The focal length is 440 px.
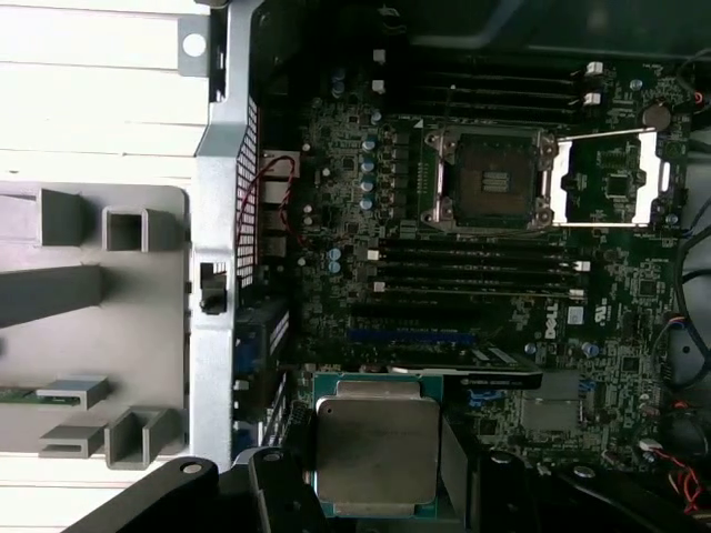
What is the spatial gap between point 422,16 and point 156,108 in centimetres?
20.1

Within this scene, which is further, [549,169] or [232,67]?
[549,169]

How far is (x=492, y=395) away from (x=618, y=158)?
19.6 cm

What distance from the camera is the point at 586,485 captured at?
0.101 meters

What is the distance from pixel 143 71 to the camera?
32.3 cm

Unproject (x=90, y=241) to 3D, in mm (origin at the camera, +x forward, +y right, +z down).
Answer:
(327, -197, -25)

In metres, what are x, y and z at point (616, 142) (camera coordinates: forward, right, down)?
(0.318, 0.192, -0.096)

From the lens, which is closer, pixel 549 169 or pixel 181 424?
pixel 549 169

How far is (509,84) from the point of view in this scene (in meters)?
0.311

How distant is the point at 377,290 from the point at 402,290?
26 mm

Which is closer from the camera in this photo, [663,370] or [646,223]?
[646,223]

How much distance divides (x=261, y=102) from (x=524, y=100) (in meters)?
0.184

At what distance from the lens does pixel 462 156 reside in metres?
0.313

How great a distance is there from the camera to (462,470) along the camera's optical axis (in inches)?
4.69

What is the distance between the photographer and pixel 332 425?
0.150m

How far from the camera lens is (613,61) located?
31.3cm

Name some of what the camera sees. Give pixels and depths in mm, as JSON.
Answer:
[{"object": "cpu", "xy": [376, 450], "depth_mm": 151}, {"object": "dark square socket", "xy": [493, 177], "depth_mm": 315}]

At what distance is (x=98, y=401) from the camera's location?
1.069ft
